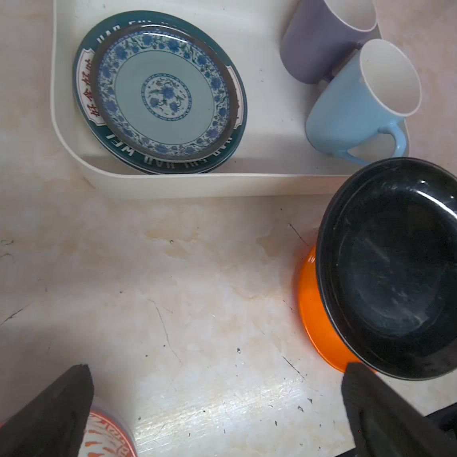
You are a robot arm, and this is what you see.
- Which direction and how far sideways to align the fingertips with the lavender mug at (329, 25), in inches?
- right by 5.4 in
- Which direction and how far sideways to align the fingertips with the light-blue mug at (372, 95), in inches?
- right by 6.2 in
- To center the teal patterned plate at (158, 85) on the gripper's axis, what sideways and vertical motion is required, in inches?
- left by 2.1 in, then up by 3.5 in
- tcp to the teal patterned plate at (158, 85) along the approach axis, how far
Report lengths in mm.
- 263 mm
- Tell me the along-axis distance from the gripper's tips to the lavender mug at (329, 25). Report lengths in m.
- 0.307 m
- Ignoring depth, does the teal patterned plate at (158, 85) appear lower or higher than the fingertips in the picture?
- higher
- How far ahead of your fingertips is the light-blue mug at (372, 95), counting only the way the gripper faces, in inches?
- 8.8 in
